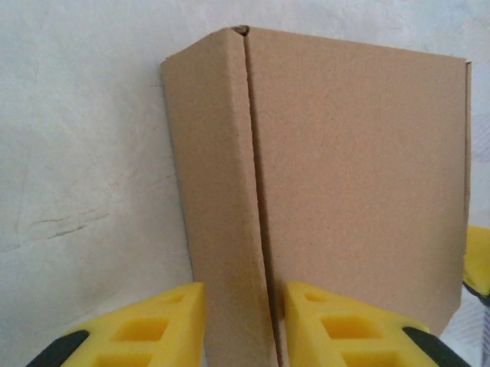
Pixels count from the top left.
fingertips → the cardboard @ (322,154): 2.1 in.
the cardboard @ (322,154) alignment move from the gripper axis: 1.0 in to the right; 1.5 in up.
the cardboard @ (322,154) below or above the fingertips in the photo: Above.
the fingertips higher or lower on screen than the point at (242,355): Higher.
